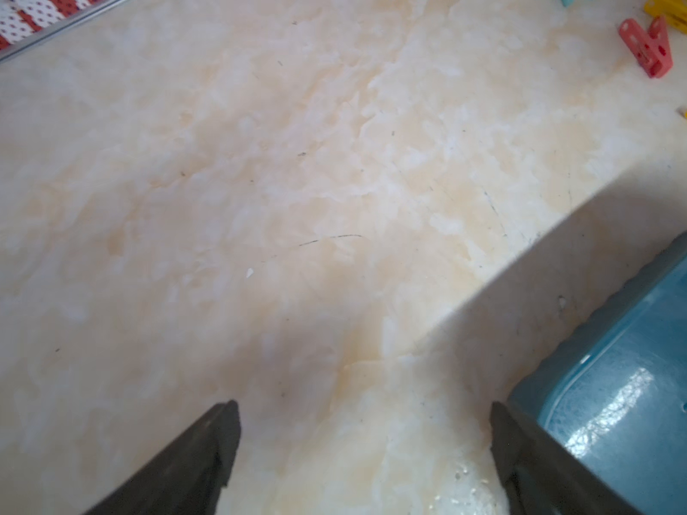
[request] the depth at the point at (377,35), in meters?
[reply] 0.264m.
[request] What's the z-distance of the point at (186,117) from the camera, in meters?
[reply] 0.258m.
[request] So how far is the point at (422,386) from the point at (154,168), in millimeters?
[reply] My estimate is 259mm.
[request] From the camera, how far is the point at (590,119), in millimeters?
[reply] 221mm, roughly.
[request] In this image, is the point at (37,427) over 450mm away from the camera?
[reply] Nope.
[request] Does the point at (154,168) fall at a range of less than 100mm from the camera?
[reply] Nope.
